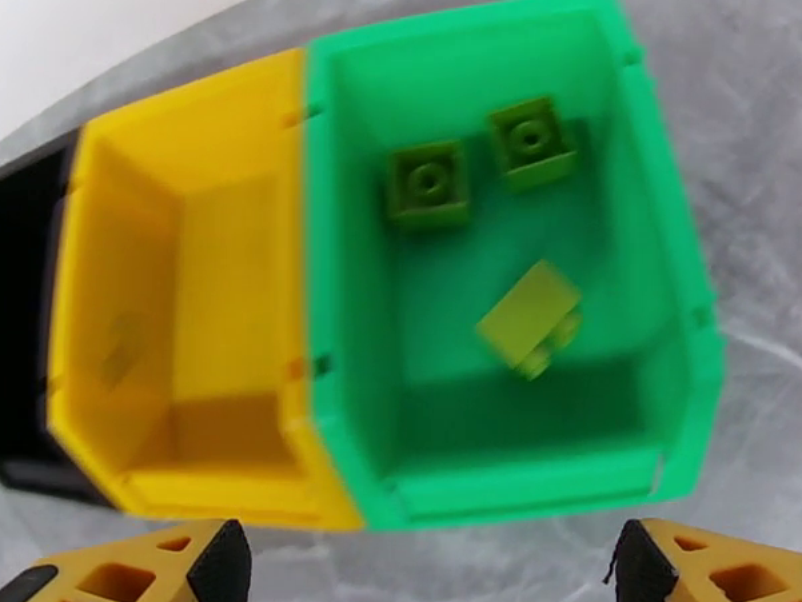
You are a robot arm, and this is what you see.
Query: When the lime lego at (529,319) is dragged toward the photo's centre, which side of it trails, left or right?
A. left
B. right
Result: B
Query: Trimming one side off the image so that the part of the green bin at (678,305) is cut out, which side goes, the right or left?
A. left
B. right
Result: B
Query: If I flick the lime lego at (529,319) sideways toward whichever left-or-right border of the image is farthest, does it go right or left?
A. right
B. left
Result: B
